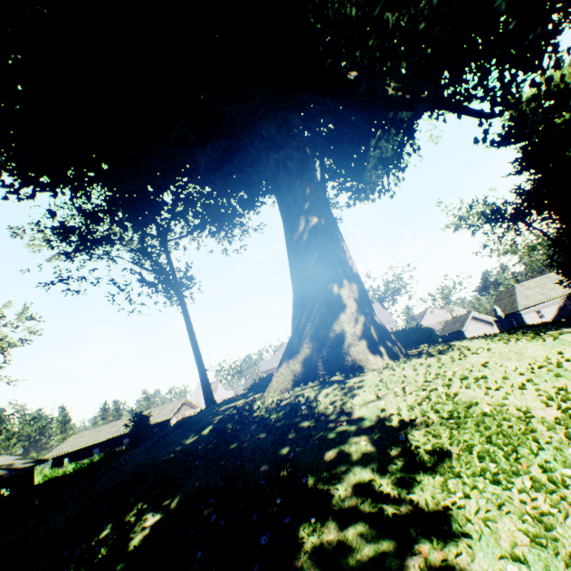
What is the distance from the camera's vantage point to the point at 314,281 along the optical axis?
351 inches

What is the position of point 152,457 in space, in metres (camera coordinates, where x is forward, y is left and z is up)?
(9.52, 4.37, -5.65)

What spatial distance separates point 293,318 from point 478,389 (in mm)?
5215

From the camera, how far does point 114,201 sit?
18.3 meters

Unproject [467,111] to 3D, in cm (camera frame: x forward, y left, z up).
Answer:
(1078, -678, 647)

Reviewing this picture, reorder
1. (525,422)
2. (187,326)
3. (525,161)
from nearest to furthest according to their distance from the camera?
(525,422) → (187,326) → (525,161)

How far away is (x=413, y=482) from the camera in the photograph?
3805 mm

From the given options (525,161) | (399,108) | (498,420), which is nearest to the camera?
(498,420)

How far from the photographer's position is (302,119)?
51.0ft

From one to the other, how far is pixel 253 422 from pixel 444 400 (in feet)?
14.9

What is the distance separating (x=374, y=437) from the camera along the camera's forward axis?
4850 millimetres

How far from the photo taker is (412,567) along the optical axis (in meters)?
2.91

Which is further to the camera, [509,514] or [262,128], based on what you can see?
[262,128]

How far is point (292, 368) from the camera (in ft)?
28.7

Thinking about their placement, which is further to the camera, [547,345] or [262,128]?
[262,128]

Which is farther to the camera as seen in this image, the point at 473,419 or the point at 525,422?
the point at 473,419

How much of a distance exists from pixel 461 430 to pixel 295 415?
3393 mm

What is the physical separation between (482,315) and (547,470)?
5515 centimetres

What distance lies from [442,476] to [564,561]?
1.33 meters

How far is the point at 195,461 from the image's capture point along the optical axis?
23.1 feet

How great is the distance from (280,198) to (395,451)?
8271 mm

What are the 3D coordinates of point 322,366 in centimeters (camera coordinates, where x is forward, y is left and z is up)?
(853, -109, -240)

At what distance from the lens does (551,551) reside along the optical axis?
2577 millimetres
